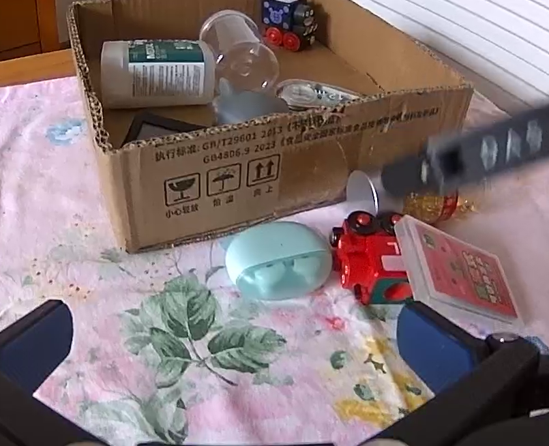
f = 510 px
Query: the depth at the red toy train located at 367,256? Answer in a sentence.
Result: The red toy train located at 367,256 has a depth from the camera of 0.283 m.
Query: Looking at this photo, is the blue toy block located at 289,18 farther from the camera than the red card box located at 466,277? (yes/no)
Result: Yes
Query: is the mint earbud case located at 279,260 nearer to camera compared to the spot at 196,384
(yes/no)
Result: No
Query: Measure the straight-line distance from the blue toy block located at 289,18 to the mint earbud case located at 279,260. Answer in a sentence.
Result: The distance from the blue toy block located at 289,18 to the mint earbud case located at 279,260 is 0.283 m.
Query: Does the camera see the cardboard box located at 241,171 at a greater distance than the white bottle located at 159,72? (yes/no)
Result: No
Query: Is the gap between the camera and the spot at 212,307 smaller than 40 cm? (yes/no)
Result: Yes
